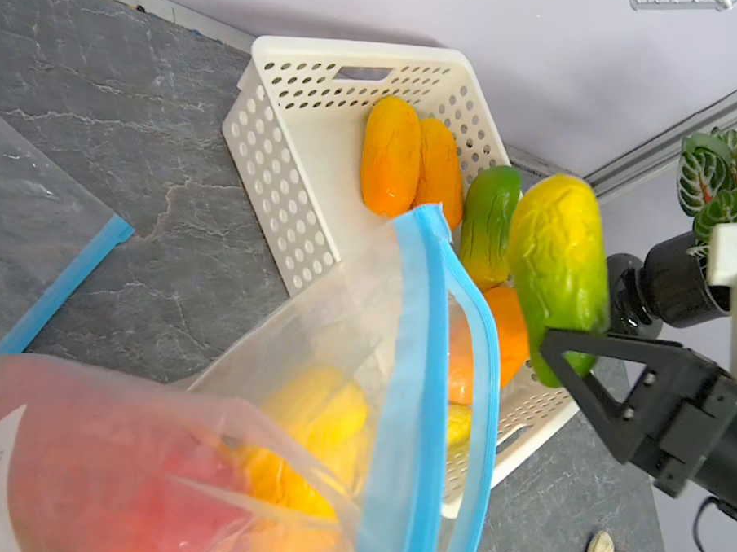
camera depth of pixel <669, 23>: 0.604m
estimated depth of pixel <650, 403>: 0.262m
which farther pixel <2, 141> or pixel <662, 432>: Pixel <2, 141>
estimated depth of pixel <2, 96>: 0.371m
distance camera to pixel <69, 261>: 0.357m
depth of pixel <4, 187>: 0.351m
